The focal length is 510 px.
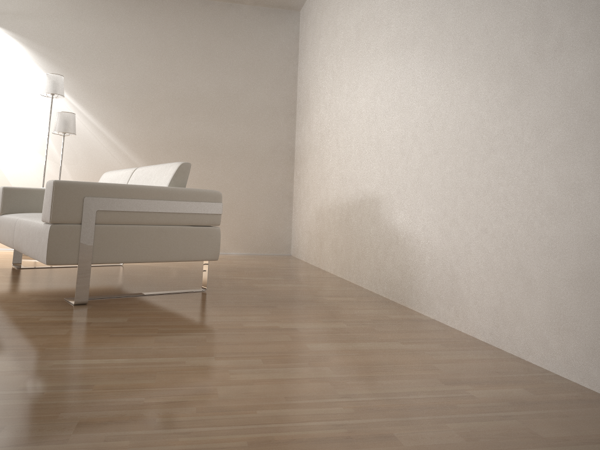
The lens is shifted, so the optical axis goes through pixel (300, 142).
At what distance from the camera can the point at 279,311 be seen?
95.7 inches

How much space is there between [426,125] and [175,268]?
94.3 inches

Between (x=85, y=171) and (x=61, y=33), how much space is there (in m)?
1.49

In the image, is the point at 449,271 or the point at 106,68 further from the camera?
the point at 106,68

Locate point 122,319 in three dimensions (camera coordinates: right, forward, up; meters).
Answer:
(-0.74, 2.13, -0.73)

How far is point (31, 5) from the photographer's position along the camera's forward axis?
5370 millimetres

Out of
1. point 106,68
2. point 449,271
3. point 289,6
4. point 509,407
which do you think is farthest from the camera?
point 289,6

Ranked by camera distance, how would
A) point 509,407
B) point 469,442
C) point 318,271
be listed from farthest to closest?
point 318,271 > point 509,407 > point 469,442

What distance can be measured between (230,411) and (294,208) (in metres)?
4.42

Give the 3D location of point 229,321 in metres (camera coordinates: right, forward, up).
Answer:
(-0.30, 2.16, -0.75)

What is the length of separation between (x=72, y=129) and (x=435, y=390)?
4199mm

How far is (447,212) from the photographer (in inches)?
91.1

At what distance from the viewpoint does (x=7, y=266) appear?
377cm

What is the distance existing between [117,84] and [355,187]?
3.11m

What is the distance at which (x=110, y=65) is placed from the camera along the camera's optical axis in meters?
5.46

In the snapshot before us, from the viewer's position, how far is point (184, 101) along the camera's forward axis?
558 cm

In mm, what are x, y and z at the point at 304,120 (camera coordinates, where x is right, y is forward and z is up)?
(52, 5378, 236)

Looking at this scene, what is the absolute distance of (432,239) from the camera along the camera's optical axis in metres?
2.44

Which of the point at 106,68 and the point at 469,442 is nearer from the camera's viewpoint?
the point at 469,442

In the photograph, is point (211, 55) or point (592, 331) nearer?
point (592, 331)

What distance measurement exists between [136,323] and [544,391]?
148 cm

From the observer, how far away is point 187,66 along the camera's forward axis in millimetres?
5642

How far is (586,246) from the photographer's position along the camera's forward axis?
150 centimetres
